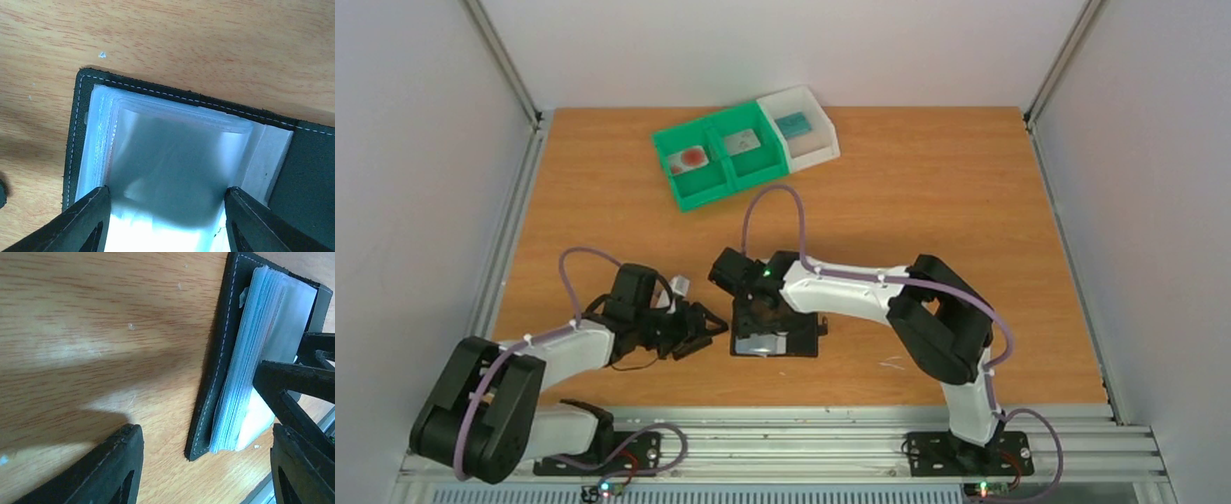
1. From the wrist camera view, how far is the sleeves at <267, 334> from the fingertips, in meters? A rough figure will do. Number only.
0.06
